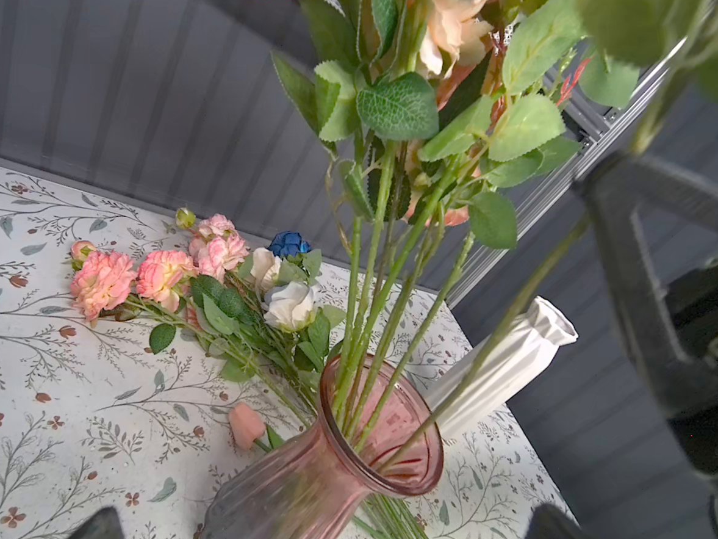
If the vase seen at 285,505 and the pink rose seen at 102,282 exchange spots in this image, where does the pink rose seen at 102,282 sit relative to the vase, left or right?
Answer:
right
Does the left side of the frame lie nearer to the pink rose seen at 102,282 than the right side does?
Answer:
yes
